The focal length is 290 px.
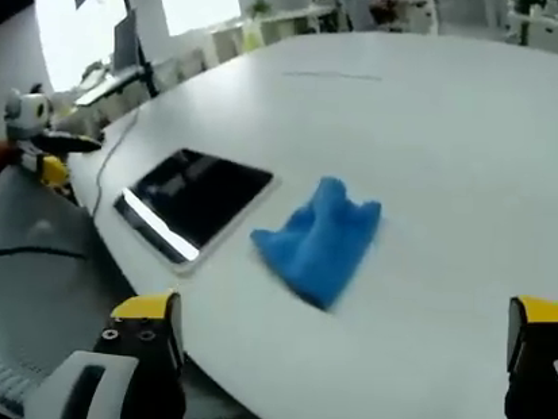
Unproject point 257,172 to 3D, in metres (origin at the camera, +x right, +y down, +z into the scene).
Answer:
(-0.027, -0.045, 0.351)

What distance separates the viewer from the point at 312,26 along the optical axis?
13.278 feet

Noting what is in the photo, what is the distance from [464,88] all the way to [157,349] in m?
0.578

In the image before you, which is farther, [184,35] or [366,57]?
[184,35]

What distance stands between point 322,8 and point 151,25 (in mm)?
3066

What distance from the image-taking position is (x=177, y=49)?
4471mm

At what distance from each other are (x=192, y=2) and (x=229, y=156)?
5615 mm

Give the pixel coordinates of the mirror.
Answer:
[192, 195]

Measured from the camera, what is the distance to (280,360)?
180mm

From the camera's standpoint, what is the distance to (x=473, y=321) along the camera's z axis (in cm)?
15.4

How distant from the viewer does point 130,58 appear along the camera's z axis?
907 millimetres

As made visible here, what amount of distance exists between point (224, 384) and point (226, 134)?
39.5 cm

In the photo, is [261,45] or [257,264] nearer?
[257,264]

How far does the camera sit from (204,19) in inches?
177.62

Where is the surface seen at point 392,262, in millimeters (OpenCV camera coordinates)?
(89, 45, 213)

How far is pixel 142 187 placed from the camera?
406 mm

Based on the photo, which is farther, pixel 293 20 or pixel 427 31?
pixel 293 20

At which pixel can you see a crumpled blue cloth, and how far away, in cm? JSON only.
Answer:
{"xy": [318, 241], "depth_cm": 22.5}

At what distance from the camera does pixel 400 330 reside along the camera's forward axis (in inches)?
6.72
